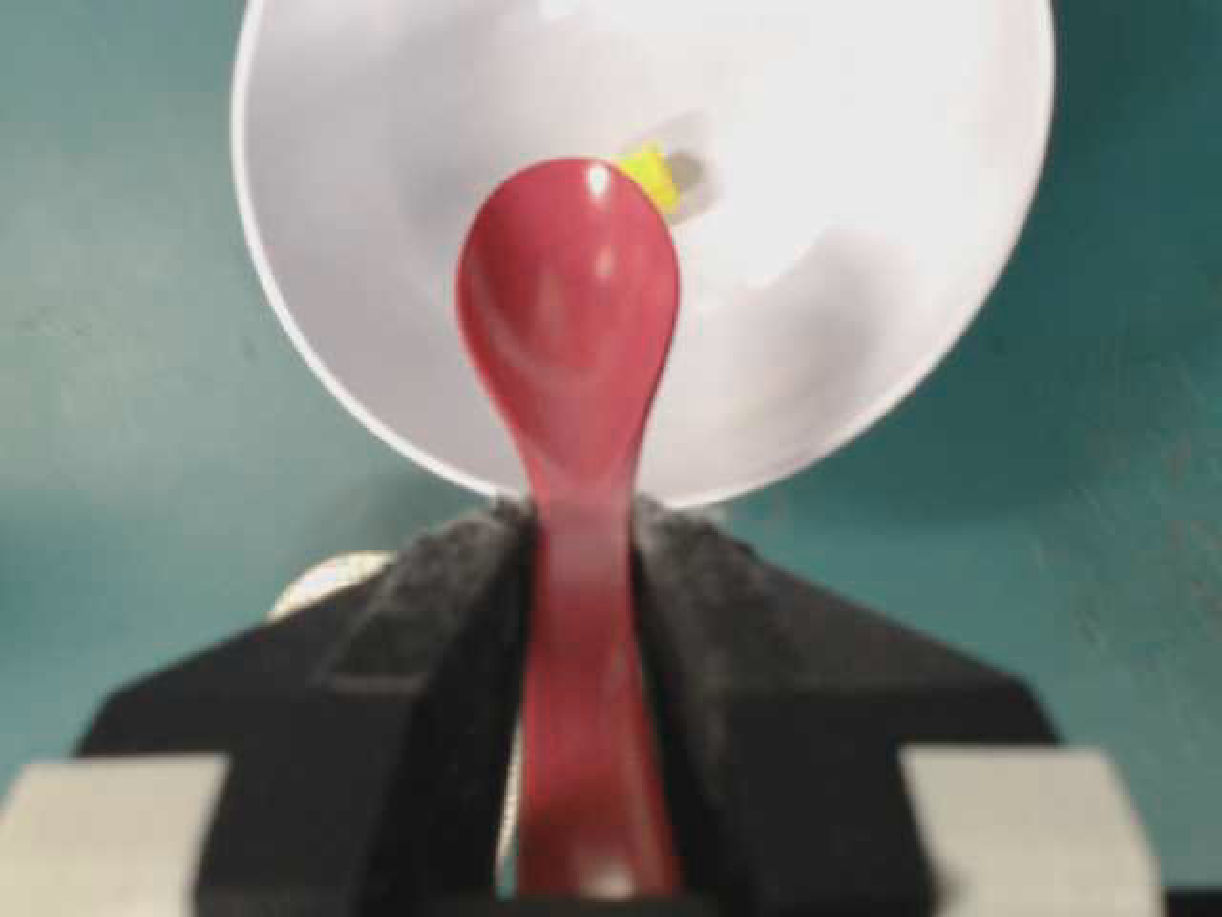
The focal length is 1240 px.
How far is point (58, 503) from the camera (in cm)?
32.4
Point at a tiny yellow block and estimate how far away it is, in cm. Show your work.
Position in the image: (655, 170)
Opposite edges: (633, 151), (677, 199)
Size in pixels = sqrt((677 - 633)^2 + (199 - 151)^2) = 65 px
True size ≈ 1.4 cm
Depth = focal length * true size / size in pixels = 1240 * 1.4 / 65 = 26.7 cm
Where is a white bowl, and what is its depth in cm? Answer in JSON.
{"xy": [854, 142], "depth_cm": 25.5}
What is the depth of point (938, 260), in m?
0.22
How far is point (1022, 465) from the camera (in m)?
0.27
